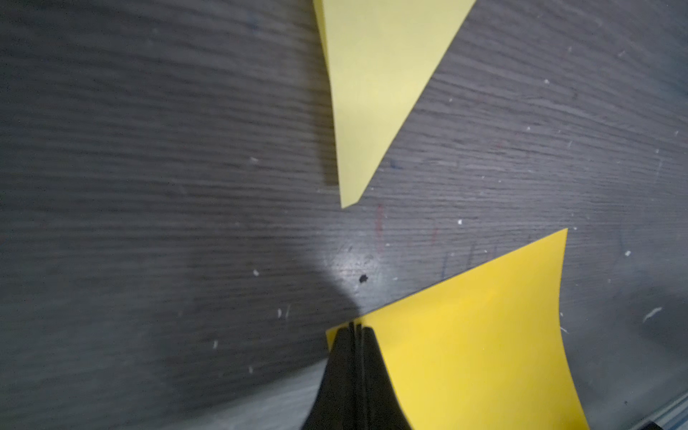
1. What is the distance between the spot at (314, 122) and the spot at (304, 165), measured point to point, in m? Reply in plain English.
The segment joining the spot at (314, 122) and the spot at (304, 165) has a length of 0.012 m.
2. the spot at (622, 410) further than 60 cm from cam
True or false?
false
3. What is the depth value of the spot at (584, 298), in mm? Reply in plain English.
The spot at (584, 298) sits 164 mm from the camera.
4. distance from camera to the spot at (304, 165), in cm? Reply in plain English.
In this image, the depth of the spot at (304, 165) is roughly 7.4 cm.
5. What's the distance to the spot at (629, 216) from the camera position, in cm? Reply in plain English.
From the lens, the spot at (629, 216) is about 16.1 cm away.
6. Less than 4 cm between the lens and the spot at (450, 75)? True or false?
false
